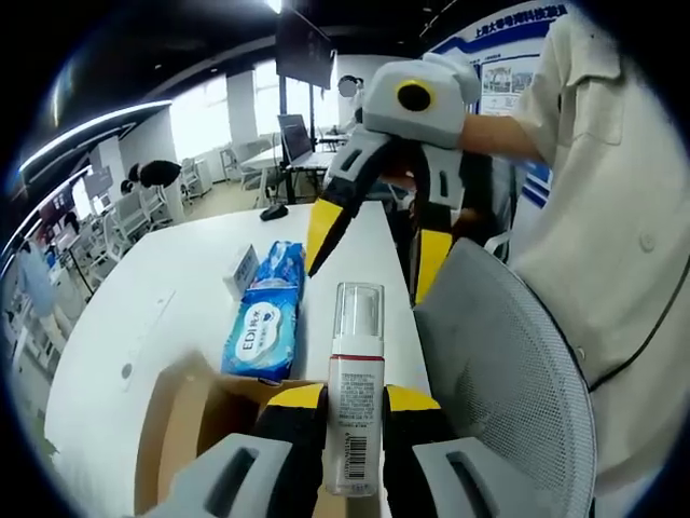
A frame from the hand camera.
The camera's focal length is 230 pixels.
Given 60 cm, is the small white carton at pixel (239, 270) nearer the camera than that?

Yes

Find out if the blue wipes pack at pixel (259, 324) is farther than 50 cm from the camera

No

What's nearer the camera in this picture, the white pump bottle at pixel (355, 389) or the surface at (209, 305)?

The white pump bottle at pixel (355, 389)

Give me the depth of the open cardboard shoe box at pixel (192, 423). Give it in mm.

Roughly 173 mm

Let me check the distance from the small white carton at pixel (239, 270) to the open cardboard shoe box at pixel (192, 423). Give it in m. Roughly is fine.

Roughly 0.31 m

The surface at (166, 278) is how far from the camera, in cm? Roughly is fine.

Roughly 49 cm

